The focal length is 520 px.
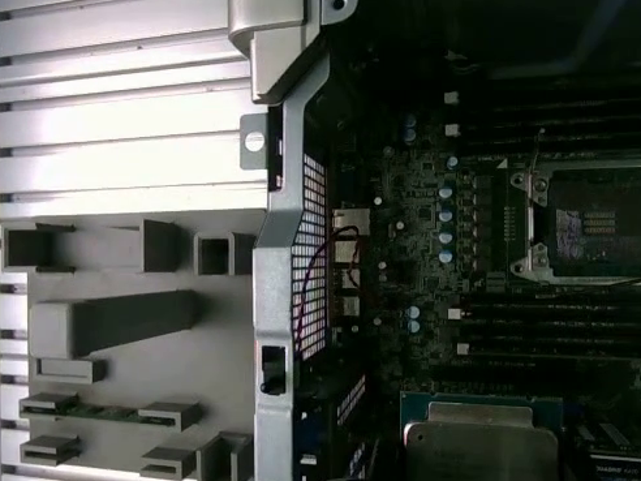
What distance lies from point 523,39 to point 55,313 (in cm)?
27.5

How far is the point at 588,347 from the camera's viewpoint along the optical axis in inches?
11.87

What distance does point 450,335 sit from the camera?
323 millimetres

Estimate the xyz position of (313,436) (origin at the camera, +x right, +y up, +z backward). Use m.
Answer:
(-0.003, -0.087, -0.226)

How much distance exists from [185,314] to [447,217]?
19.8 centimetres

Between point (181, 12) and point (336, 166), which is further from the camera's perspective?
point (181, 12)

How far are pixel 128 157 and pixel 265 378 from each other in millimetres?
274

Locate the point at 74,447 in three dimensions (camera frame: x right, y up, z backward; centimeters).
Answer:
(-19.8, -16.7, -40.6)

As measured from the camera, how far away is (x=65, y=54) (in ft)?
1.421

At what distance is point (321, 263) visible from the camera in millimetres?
297

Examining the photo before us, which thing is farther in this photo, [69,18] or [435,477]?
[69,18]

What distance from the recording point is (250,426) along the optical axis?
369 millimetres

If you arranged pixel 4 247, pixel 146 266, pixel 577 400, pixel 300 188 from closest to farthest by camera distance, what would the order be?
pixel 300 188 → pixel 577 400 → pixel 146 266 → pixel 4 247

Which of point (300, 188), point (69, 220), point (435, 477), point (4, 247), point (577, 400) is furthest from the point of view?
point (69, 220)

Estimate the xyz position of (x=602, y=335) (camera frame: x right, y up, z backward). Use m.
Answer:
(0.167, -0.056, -0.300)

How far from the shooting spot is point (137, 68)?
41.2 centimetres

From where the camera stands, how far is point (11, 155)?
44.8 cm

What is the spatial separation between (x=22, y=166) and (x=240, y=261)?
0.231 m

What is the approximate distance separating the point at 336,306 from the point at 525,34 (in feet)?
0.597

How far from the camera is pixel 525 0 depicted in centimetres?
21.6

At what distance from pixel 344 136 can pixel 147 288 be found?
19.5 centimetres

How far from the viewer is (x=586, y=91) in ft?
1.014

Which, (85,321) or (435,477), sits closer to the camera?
(435,477)
